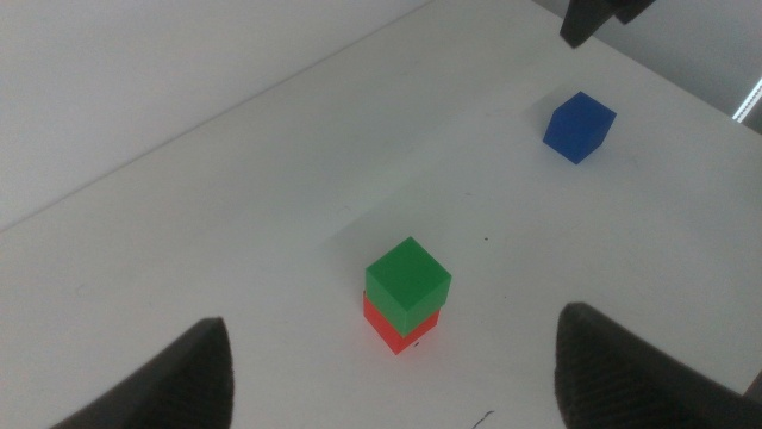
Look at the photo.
the green cube offset from the jaw tips along pointing direction	27cm
gripper lateral delta to the green cube	right: 2cm
